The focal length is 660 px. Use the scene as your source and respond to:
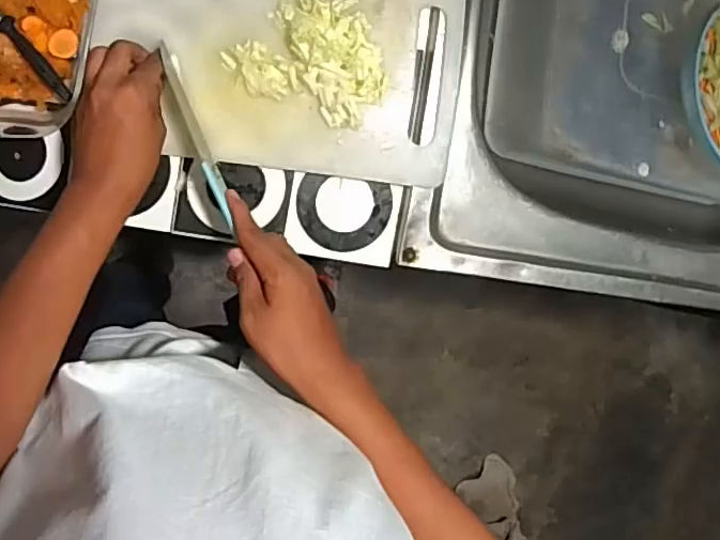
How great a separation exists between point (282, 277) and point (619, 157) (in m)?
0.347

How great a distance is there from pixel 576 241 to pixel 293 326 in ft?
1.034

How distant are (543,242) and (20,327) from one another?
1.560 ft

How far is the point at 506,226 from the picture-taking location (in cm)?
62.2

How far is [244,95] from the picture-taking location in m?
0.543

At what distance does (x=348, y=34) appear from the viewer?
534 millimetres

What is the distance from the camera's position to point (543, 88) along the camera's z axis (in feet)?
1.902

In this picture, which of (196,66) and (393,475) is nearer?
(393,475)

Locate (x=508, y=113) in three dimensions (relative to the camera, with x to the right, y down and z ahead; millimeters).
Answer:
(153, -154, 644)

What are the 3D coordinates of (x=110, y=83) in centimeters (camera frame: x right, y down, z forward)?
(-18.4, -13.9, 45.3)

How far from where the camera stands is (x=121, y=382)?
16.69 inches

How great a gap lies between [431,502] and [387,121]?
1.048 ft

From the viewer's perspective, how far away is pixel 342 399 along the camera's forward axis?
0.484 metres

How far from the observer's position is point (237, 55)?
0.532 m

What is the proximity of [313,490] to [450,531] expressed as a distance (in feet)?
0.498

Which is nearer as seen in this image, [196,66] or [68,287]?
[68,287]

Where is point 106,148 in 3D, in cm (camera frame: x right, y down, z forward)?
(-18.4, -8.9, 45.0)

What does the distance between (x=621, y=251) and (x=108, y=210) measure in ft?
1.622

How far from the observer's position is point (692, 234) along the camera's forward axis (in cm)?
74.0

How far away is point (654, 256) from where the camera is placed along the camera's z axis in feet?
2.148
